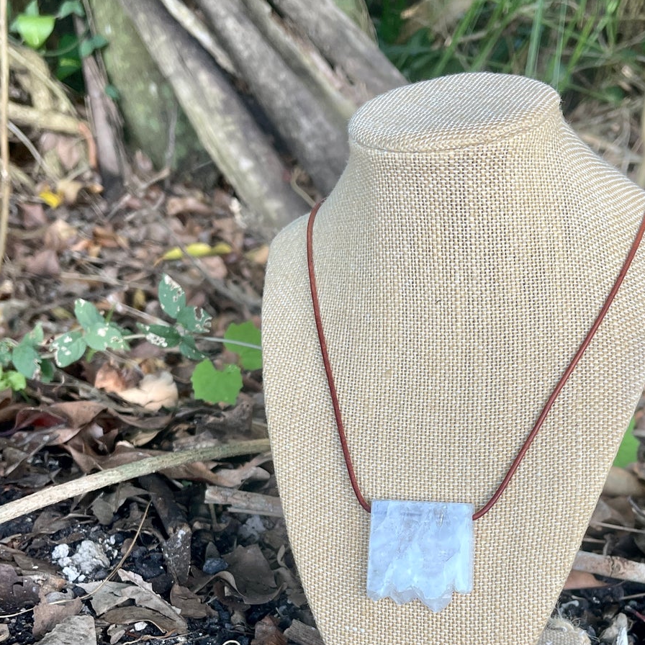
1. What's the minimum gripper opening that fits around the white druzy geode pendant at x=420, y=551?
3.9 centimetres
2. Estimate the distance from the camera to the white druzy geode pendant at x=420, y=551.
44.4 centimetres
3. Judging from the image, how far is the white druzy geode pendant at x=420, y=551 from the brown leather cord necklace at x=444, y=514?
1.6 centimetres
